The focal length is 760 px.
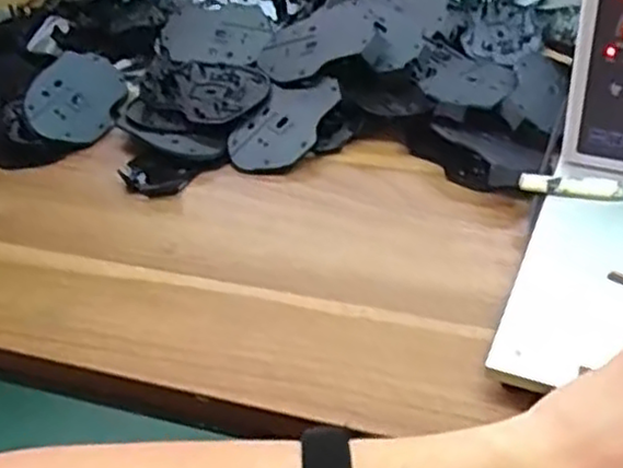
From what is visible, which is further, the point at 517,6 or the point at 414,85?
the point at 517,6

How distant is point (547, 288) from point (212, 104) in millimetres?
340

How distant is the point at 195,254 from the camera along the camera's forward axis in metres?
0.58

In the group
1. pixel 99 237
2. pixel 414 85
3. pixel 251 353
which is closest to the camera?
pixel 251 353

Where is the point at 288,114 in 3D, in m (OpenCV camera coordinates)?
(-0.020, -0.104, 0.650)

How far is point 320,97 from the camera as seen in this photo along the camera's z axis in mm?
651

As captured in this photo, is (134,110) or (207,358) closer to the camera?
(207,358)

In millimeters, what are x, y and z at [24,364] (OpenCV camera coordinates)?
(-187, 85, 503)

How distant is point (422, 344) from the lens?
48.1cm

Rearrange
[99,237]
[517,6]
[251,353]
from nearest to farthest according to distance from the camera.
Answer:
[251,353] < [99,237] < [517,6]

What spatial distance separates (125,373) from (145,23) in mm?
413

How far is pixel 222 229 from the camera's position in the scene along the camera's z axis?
59.3 centimetres

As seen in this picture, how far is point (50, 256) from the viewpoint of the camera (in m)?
0.56

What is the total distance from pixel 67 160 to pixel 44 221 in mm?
85

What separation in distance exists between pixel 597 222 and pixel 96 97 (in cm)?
45.5

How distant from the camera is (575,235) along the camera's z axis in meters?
0.50

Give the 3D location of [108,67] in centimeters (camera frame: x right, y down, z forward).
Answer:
(-19.7, -16.3, 73.4)

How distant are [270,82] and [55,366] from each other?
0.31 metres

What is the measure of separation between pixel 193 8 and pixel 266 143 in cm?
22.0

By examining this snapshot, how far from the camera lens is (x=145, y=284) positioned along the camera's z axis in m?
0.55

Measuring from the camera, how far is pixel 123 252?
57.6cm

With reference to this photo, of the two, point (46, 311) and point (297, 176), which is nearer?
point (46, 311)

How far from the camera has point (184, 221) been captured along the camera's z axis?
0.60 meters
